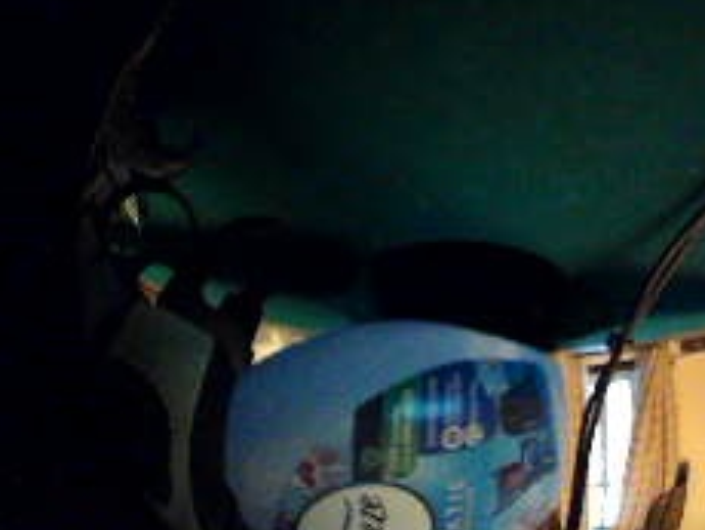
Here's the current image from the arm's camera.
- From this vantage point, how far off is point <559, 139> in cm? No need to be exact. Spell it out.
- four centimetres
- Camera distance of point <553, 127> in cm? No need to be exact. Spell it out.
- four centimetres
- From this vantage point, how far off is point <516, 65> in cm? No need to be exact. Spell it out.
- four centimetres
- what depth is point <522, 133> at
Answer in cm. No need to be exact. Spell it out.
- five centimetres
- Let me check the distance from point <623, 105> to point <522, 133>. Answer in cm. No need to be exact. Spell it out.
- three centimetres
